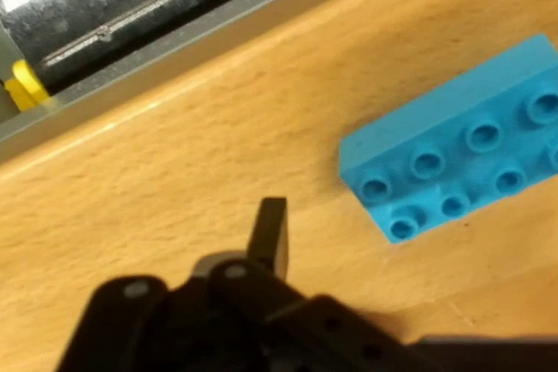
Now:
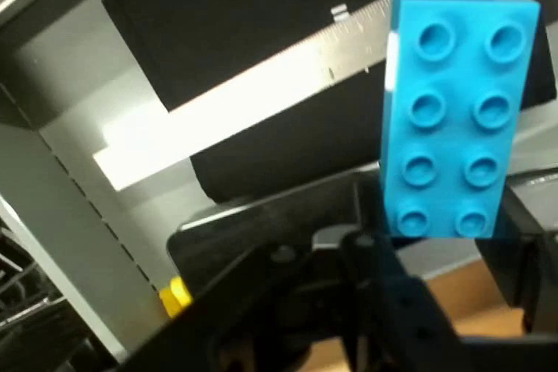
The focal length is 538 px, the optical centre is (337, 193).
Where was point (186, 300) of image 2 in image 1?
[37, 88]
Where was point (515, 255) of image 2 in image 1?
on the gripper
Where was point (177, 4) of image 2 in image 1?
out of view
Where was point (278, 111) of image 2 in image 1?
out of view
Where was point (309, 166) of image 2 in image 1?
out of view
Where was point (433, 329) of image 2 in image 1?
on the gripper
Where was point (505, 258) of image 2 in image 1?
on the gripper
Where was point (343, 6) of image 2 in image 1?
out of view
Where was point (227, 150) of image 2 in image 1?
out of view
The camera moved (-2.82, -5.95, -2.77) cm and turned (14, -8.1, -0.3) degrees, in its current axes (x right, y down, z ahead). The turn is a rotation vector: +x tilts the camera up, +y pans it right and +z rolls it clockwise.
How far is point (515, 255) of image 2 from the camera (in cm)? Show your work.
Match in image 1: it moves with the camera, so can't triangulate
Depth ~ 14.6 cm
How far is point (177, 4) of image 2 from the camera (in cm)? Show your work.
Match in image 1: out of view, so can't triangulate
Depth ~ 30.0 cm
